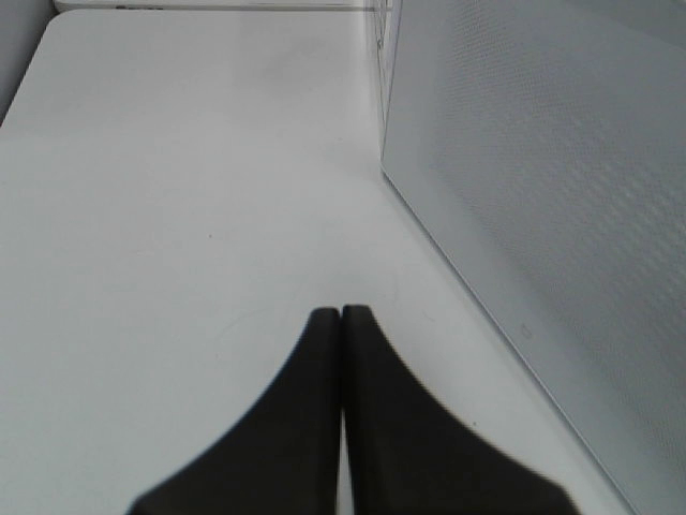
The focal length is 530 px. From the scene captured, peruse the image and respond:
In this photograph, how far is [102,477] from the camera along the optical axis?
316mm

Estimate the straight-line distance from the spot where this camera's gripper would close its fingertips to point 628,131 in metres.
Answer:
0.16

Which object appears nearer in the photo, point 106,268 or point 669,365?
point 669,365

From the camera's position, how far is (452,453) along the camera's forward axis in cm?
6.5

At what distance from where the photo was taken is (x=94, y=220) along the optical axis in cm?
42.5

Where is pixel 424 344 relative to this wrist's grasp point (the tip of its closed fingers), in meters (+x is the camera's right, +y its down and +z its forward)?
(0.058, 0.045, 0.245)

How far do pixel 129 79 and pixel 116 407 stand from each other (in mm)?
324

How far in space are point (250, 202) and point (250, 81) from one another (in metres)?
0.15

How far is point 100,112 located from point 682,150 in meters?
0.47

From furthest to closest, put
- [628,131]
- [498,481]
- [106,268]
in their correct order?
[106,268] > [628,131] > [498,481]

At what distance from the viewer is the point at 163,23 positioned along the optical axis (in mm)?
574

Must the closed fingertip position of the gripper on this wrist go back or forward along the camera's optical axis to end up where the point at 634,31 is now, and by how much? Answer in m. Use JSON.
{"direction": "forward", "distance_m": 0.074}

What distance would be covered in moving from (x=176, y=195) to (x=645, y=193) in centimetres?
34.3

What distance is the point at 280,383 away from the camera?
8.6cm

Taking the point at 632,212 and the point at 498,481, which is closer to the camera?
the point at 498,481

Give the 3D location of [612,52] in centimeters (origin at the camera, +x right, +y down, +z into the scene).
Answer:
(10.5, -7.0, 20.7)

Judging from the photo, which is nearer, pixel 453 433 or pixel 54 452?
pixel 453 433

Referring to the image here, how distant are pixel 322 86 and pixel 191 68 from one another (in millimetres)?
134

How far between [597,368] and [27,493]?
33.1 cm

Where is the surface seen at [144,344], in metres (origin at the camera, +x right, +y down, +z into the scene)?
(-0.135, 0.076, 0.364)

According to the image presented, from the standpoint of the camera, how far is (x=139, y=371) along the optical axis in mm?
353

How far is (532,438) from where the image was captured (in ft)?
1.09

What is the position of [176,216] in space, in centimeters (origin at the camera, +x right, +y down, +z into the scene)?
(-13.3, -1.4, 42.7)

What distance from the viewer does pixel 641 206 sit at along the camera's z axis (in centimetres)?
22.1

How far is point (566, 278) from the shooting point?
282 millimetres

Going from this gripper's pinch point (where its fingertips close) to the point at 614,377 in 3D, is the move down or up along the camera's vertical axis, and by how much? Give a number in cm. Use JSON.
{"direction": "down", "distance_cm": 4.2}

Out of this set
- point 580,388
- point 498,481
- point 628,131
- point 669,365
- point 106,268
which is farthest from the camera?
point 106,268
